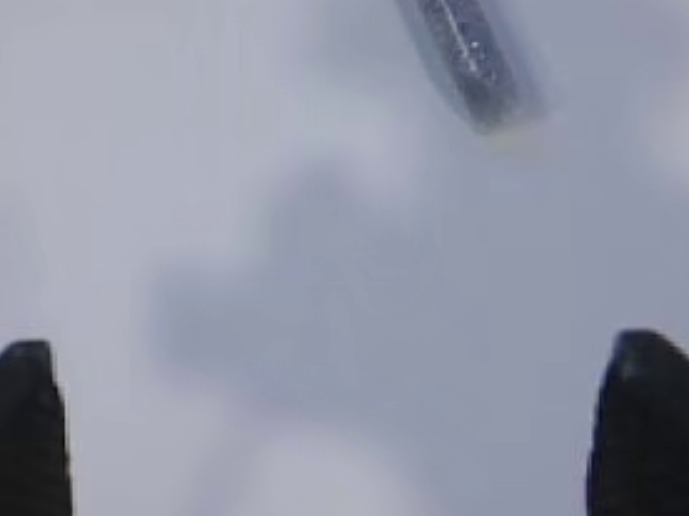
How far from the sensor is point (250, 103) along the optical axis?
1.035 ft

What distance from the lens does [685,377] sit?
109 mm

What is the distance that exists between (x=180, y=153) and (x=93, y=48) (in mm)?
38

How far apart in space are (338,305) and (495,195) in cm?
4.8

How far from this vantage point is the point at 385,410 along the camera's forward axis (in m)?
0.301

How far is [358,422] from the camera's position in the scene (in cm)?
30.2

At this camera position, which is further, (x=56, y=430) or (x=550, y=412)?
(x=550, y=412)

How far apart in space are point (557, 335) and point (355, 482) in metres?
0.060

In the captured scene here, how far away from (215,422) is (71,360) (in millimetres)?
40

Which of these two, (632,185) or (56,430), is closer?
(56,430)

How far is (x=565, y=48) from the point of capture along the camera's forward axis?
1.012ft

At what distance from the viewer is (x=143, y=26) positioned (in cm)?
32.2

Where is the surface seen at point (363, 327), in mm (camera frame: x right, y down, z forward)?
(5, 17, 305)

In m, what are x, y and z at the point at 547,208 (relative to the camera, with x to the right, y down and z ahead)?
(0.050, -0.012, 0.303)

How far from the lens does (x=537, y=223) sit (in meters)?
0.303

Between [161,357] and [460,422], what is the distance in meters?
0.075

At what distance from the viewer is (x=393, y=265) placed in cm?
30.6

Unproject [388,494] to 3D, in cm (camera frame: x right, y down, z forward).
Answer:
(1.0, 5.6, 29.9)

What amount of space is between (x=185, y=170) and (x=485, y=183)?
77 millimetres

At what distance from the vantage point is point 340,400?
30.3cm

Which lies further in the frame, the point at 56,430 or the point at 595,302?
the point at 595,302
